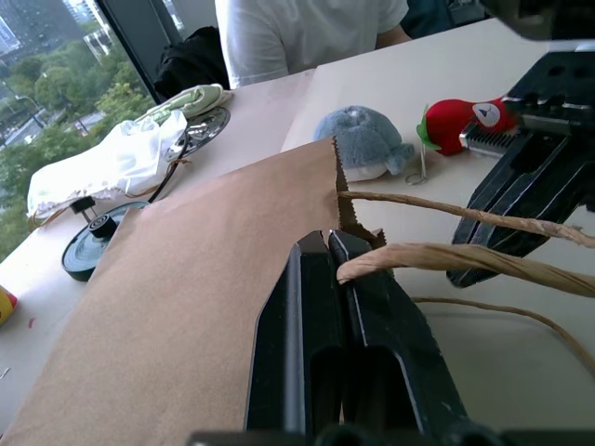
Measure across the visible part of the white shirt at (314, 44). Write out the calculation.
Physical size ≈ 33.3 cm
Opposite edges: (222, 44), (375, 44)
Size in the image = 375 − 222 = 153 px
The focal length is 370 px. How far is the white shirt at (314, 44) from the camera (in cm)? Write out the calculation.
Distance = focal length × physical size / size in the image = 370 × 33.3 / 153 = 80.5 cm
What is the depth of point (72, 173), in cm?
53.9
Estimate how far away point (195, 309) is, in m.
0.145
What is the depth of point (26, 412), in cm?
14.8
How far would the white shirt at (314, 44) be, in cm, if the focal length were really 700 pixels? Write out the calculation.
Distance = focal length × physical size / size in the image = 700 × 33.3 / 153 = 152.4 cm
